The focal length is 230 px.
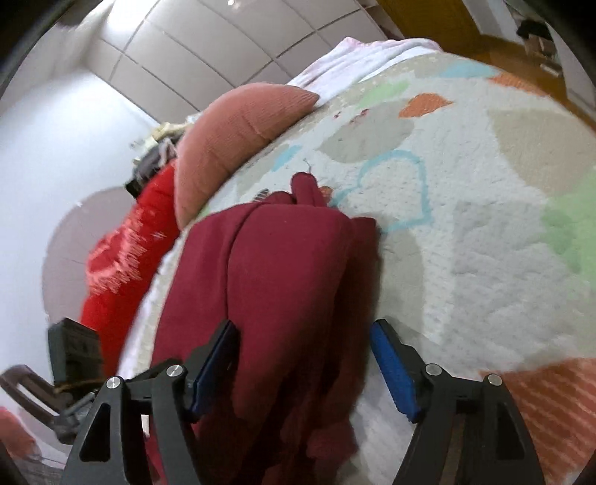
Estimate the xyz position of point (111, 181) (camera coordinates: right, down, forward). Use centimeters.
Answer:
(-152.7, -67.6, 131.2)

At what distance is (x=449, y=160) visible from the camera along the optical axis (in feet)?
0.415

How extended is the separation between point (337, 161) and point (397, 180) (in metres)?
0.088

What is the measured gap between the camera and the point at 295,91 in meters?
0.360

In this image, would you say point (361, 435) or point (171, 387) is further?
point (361, 435)

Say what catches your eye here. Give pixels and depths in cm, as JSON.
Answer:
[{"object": "bright red patterned blanket", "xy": [126, 261], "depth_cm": 51.2}]

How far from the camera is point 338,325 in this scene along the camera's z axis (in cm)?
12.1

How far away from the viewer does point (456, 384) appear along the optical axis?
62mm

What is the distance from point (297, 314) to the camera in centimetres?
10.1

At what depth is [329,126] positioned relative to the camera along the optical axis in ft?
0.970

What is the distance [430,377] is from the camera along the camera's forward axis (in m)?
0.065

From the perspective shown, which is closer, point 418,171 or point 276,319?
point 276,319

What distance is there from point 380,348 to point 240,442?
8.3cm

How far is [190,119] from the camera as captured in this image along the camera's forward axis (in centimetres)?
91.0

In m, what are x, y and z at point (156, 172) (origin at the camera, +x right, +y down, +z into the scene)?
(-0.637, -0.411, 0.820)

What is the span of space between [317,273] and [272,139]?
0.430 metres

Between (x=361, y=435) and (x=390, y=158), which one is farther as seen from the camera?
(x=390, y=158)

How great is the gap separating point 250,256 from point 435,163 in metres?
0.144
